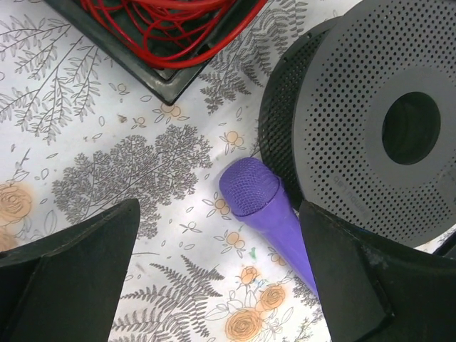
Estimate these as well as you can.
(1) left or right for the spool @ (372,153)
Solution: right
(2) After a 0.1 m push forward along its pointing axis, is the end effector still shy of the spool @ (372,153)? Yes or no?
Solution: no
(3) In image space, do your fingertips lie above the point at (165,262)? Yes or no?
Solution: yes
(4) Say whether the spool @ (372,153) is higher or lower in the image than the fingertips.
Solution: higher
